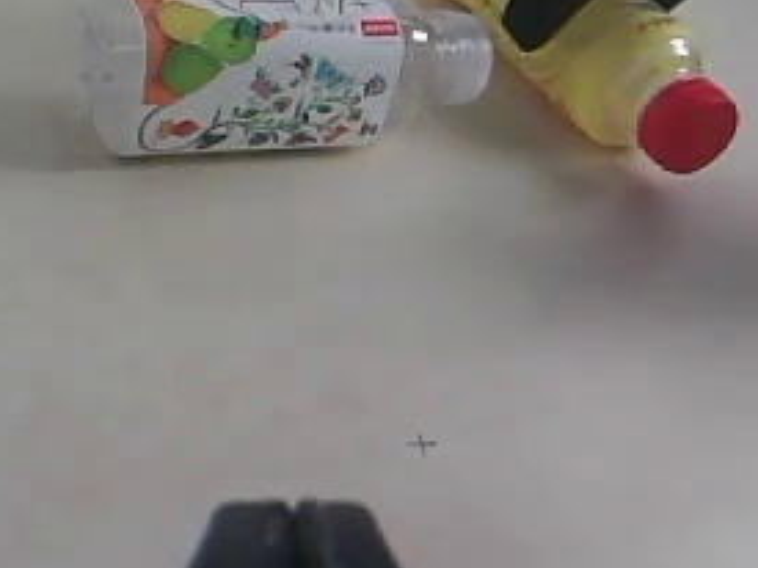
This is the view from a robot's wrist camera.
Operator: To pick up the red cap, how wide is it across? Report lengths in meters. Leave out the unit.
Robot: 0.041
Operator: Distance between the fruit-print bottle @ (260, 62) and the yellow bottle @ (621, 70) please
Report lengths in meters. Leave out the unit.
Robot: 0.174
